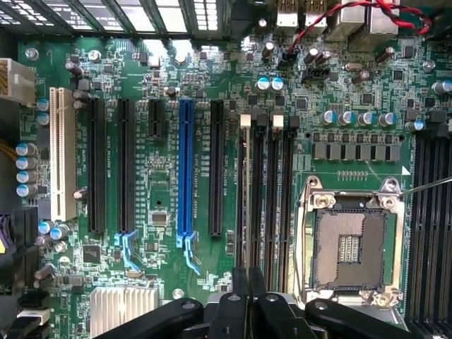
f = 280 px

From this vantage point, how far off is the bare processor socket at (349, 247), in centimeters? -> 19.8 centimetres
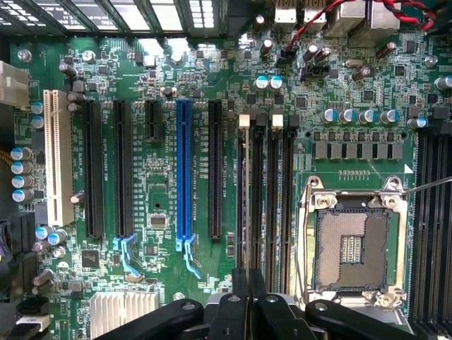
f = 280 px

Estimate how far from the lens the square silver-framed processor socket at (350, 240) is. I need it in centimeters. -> 19.4 centimetres
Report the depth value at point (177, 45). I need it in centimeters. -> 18.4 centimetres
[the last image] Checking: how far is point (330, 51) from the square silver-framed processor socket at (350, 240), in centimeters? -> 12.7 centimetres
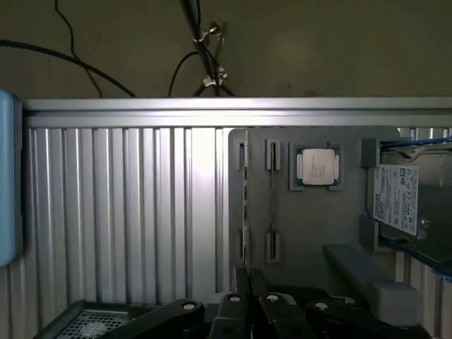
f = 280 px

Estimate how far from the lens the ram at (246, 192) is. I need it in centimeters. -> 34.1 centimetres
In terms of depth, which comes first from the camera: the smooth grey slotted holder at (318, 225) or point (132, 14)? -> The smooth grey slotted holder at (318, 225)
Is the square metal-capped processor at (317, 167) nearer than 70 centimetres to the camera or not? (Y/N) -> Y
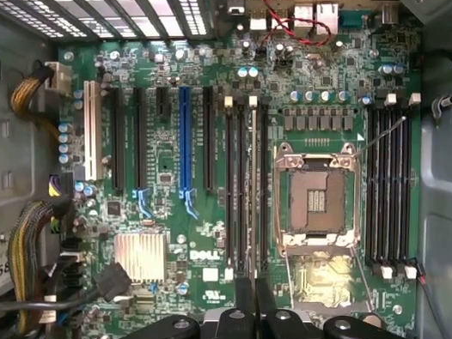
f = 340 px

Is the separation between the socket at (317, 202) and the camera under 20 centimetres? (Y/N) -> N
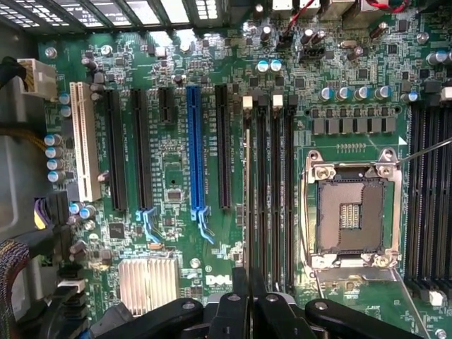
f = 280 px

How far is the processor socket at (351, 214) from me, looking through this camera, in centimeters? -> 21.4 centimetres
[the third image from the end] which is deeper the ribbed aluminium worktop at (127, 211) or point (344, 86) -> Point (344, 86)
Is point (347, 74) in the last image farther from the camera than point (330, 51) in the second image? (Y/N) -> Y
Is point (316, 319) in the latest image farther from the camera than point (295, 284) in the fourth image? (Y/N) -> N
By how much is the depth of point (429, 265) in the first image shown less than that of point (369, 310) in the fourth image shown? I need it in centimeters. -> 11.0 centimetres
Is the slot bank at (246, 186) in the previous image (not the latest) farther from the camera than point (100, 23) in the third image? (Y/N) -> N
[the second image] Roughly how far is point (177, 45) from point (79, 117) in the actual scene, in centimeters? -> 8.1 centimetres
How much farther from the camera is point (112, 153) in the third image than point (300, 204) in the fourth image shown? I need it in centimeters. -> 5.3 centimetres
